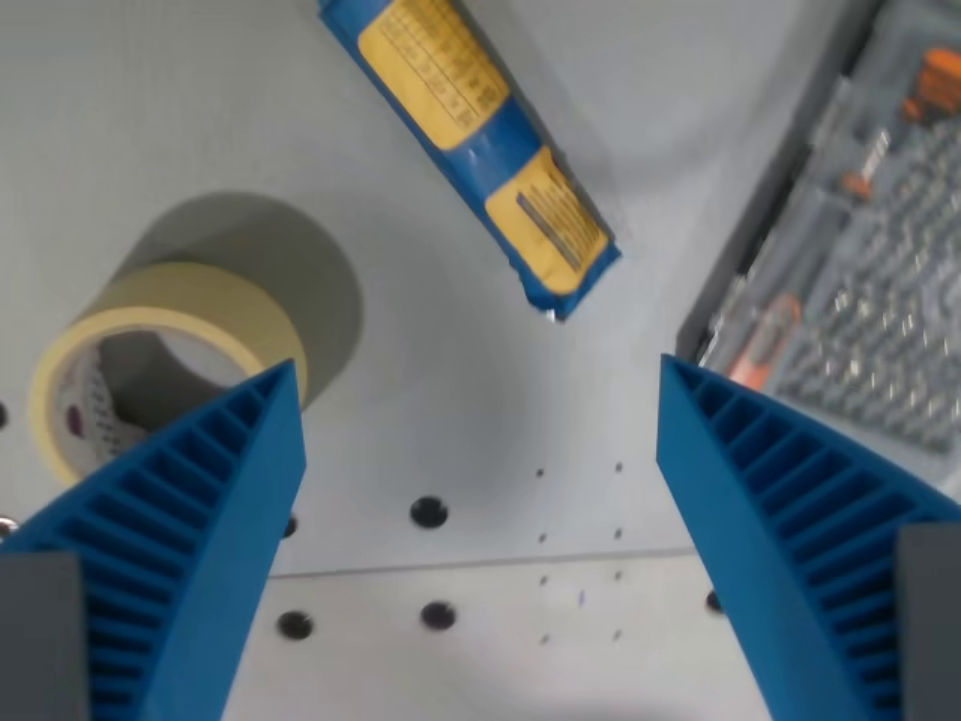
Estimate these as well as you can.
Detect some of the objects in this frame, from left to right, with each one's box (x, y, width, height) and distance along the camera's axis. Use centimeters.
beige masking tape roll: [30, 263, 278, 222]; 36.0 cm
blue and yellow packet: [321, 0, 299, 320]; 30.8 cm

